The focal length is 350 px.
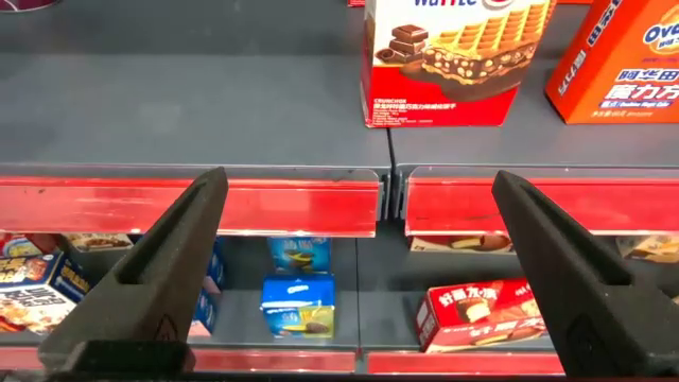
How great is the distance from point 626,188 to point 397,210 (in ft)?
0.451

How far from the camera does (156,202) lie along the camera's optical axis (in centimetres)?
21.8

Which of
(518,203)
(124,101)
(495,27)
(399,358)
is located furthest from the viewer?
(399,358)

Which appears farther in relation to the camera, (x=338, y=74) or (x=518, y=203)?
(x=338, y=74)

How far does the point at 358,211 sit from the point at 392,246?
427 mm

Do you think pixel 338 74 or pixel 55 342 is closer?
pixel 55 342

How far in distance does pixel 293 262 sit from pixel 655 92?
48.0 cm

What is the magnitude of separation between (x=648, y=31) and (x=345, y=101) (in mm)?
179

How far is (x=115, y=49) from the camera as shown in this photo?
306 millimetres

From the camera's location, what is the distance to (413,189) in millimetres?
211

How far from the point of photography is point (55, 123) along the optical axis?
0.797 feet

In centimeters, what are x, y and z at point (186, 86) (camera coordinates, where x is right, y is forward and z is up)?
(-11.9, 27.0, 8.3)

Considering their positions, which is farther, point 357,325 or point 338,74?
point 357,325

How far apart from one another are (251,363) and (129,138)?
1.388 feet

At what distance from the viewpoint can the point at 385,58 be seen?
0.196 meters

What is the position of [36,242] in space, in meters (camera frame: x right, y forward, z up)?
(-0.497, 0.568, -0.082)

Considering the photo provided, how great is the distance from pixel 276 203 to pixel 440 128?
12.0 centimetres

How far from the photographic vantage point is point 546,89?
0.827 ft

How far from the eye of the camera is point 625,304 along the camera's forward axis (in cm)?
7.2

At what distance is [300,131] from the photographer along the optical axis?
0.236 m

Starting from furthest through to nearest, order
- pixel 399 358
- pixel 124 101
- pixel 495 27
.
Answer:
1. pixel 399 358
2. pixel 124 101
3. pixel 495 27

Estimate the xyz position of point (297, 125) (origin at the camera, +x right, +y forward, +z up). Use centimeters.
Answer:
(-2.8, 24.0, 4.6)

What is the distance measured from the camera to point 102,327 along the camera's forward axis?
65 mm
